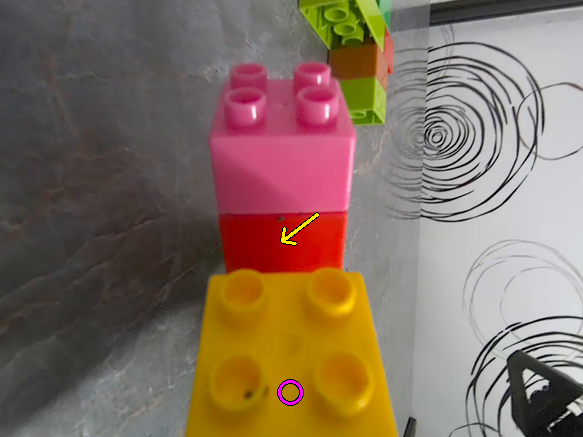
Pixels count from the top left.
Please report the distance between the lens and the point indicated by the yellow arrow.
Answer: 102 mm
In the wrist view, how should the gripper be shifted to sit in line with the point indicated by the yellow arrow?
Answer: 1 mm left, 33 mm up
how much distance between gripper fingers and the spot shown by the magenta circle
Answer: 34 mm
